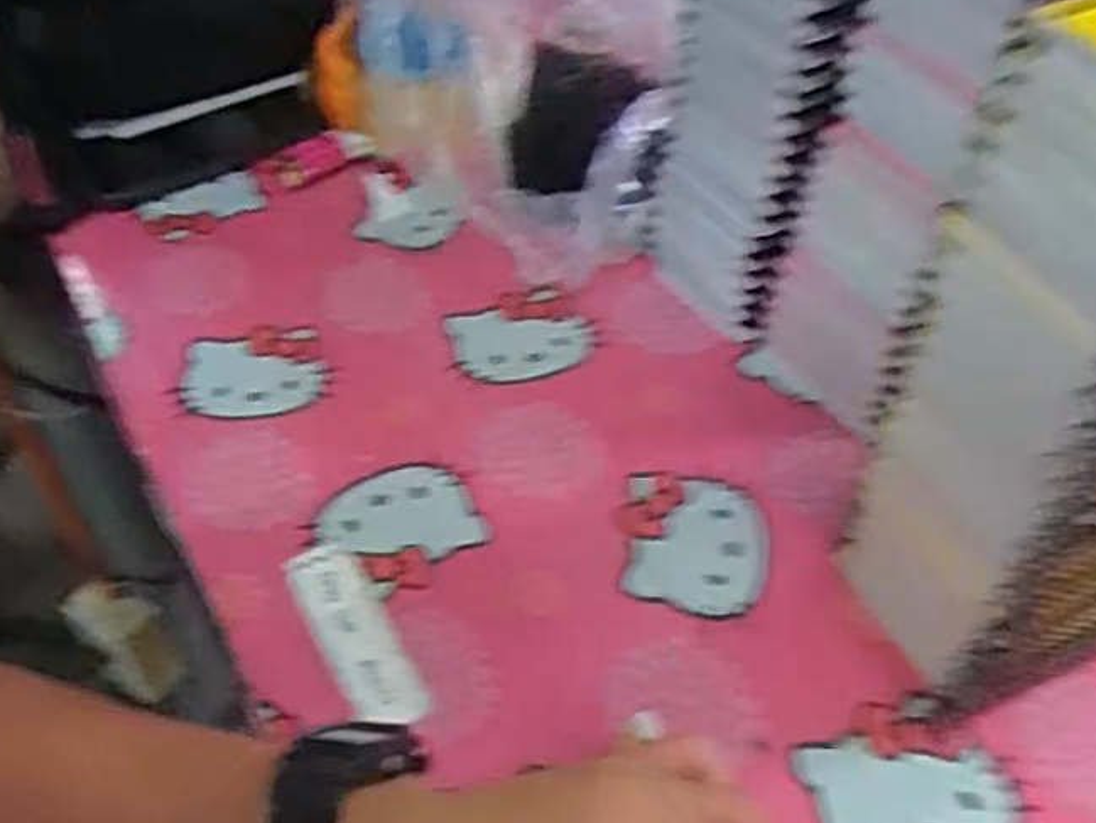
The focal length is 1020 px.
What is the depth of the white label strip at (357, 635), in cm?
46.9
